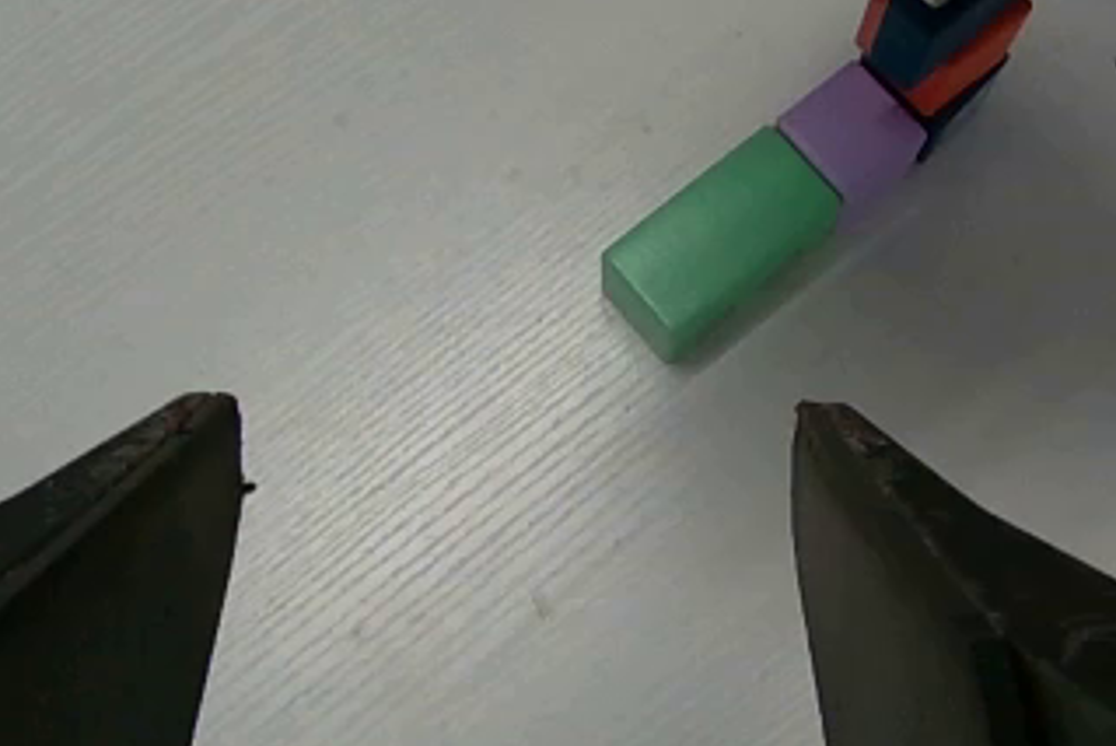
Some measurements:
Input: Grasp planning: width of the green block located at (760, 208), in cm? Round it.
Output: Probably around 3 centimetres.
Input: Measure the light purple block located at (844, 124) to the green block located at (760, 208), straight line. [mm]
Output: Around 33 millimetres.
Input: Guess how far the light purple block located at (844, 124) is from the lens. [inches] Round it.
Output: I'd estimate 14 inches.
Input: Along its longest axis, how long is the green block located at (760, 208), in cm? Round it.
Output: My estimate is 6 centimetres.
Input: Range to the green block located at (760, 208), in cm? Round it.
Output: Roughly 36 centimetres from the viewpoint.
